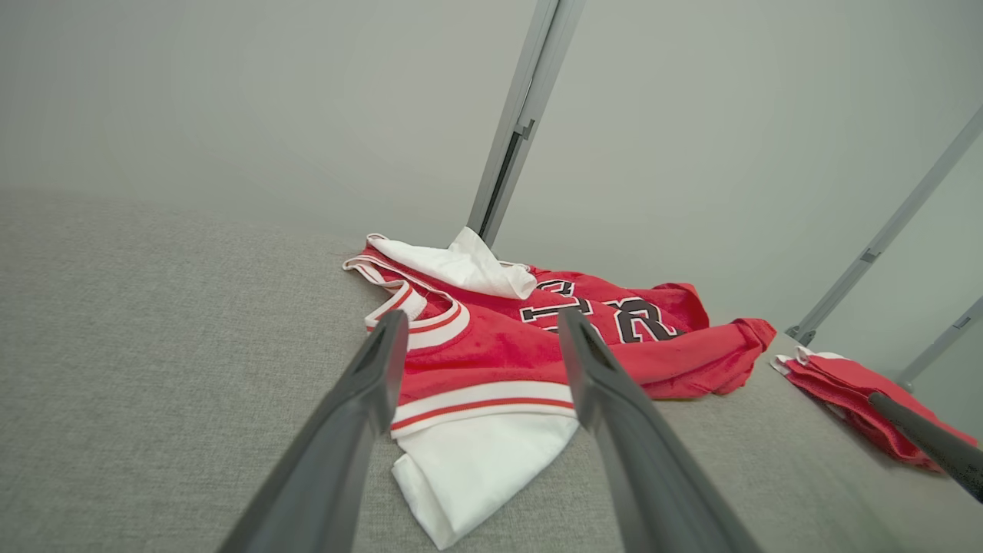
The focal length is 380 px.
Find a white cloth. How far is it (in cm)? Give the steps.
Position in the image: (472, 459)
Endpoints: (408, 504), (529, 414)
Size in the image = sqrt((529 - 408)^2 + (504 - 414)^2) = 151 px
Physical size ≈ 8.3 cm
Depth = focal length * physical size / size in the image = 380 * 8.3 / 151 = 20.9 cm
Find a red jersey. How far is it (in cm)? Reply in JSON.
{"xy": [486, 369], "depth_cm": 23.9}
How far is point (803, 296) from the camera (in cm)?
103.6
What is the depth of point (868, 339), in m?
1.123
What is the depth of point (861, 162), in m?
0.821
